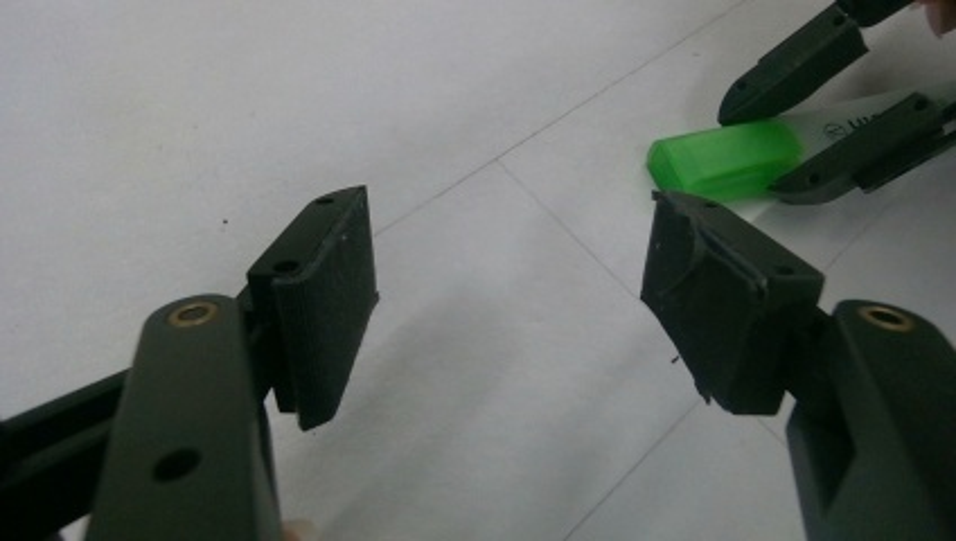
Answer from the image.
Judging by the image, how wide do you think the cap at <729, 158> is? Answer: Around 2.2 cm, I'd say.
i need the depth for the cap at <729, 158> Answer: About 14.6 cm from the camera.
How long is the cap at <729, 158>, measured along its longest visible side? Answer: close to 4.4 cm
